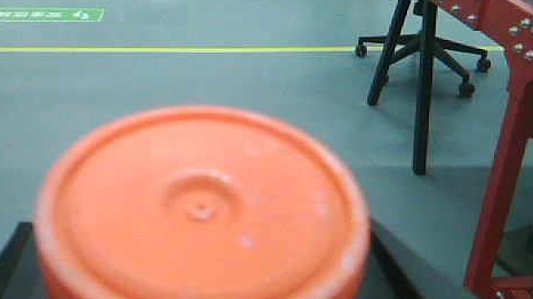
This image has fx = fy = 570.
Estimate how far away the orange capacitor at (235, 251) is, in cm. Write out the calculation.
Actual size ≈ 4.4 cm
Edges: (38, 251), (368, 251)
Size in pixels = 368 - 38 = 330 px
Depth = focal length * actual size / size in pixels = 570 * 4.4 / 330 = 7.6 cm
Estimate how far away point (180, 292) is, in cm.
6.9
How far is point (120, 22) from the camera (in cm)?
350.8
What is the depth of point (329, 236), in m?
0.07
